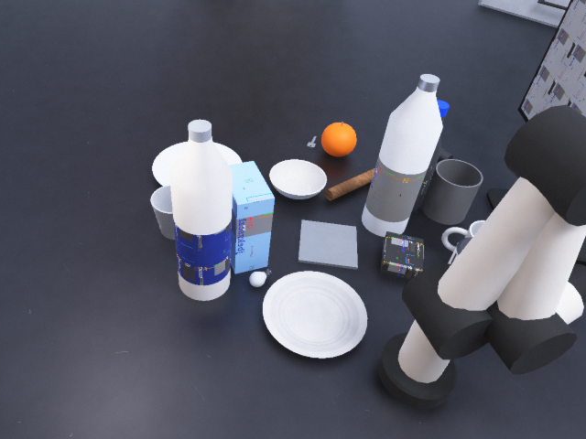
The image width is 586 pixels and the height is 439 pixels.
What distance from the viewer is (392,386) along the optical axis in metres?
0.69

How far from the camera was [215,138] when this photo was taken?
1.14 m

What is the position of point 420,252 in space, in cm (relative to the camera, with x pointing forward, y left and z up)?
(88.9, -23.0, -6.0)

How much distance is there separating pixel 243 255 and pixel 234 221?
77mm

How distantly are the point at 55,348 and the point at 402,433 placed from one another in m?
0.51

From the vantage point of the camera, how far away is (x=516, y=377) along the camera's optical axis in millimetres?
755

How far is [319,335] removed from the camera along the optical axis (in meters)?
0.76

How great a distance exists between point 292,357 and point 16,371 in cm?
40.3

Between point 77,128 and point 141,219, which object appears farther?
point 77,128

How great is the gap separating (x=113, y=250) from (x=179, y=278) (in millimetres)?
151

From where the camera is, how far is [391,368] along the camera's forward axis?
0.70 m

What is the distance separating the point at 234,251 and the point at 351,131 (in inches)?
17.54

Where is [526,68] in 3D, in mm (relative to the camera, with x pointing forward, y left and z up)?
(1596, -745, 485)

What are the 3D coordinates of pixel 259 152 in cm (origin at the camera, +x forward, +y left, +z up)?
(111.4, 7.8, 15.7)

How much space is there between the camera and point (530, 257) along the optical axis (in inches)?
20.61

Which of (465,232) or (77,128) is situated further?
(77,128)

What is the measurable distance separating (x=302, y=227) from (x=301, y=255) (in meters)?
0.07

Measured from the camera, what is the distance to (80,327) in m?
0.72

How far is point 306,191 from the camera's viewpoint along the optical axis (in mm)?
1020

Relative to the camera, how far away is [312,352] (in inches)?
28.56
